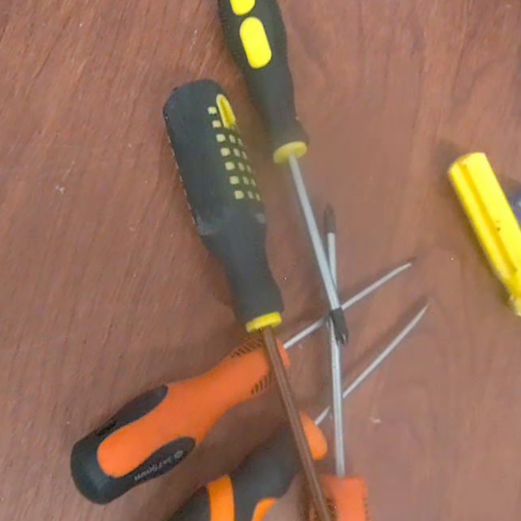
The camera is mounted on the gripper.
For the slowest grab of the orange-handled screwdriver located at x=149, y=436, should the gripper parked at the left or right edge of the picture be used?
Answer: right
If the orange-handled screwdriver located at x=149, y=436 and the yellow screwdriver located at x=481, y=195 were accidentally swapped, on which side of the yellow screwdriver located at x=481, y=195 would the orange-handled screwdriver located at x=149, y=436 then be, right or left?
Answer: right
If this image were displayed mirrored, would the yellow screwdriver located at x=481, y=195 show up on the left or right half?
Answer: left
